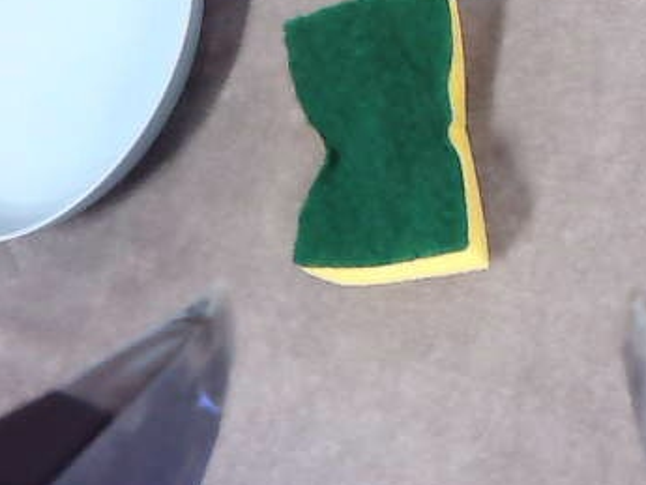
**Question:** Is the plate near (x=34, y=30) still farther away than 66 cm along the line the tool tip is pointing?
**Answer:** no

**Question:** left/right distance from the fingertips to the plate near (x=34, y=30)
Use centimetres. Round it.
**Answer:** 19 left

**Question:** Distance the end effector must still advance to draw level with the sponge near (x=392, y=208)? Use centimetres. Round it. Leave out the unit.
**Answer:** 14

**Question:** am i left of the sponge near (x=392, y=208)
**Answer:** no

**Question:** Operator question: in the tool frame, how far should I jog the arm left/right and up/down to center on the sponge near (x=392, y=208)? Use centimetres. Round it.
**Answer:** 1 left and 5 down

